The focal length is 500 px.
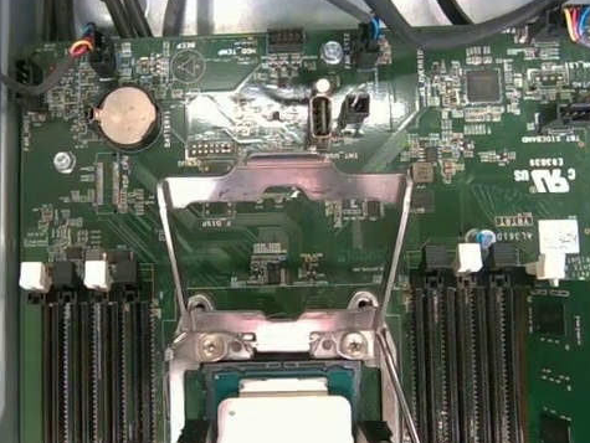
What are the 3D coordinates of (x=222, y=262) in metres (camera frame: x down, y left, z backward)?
(0.014, 0.025, -0.166)

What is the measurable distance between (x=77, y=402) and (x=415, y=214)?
13.1 centimetres

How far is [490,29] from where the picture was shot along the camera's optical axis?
17.1cm

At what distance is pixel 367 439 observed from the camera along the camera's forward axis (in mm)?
136

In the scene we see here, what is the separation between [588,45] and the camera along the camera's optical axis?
6.44 inches

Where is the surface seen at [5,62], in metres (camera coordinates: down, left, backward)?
(-0.054, 0.099, -0.162)

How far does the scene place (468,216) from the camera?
17.2cm

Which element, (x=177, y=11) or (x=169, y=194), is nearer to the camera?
(x=169, y=194)

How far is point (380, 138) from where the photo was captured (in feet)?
0.570

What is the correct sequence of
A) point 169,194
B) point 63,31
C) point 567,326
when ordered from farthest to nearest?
point 63,31
point 169,194
point 567,326

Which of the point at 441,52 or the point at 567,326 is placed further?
the point at 441,52

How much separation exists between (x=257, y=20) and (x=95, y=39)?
0.064 m

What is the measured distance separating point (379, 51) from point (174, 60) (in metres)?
0.070

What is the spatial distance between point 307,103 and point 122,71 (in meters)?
0.066

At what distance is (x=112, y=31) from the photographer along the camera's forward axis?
0.620 ft

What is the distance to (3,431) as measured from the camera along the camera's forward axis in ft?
0.491

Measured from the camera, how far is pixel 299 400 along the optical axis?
15.3cm

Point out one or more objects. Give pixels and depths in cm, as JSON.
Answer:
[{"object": "coin battery", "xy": [128, 114], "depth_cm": 16.5}, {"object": "cpu cover", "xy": [285, 173], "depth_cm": 17.0}]
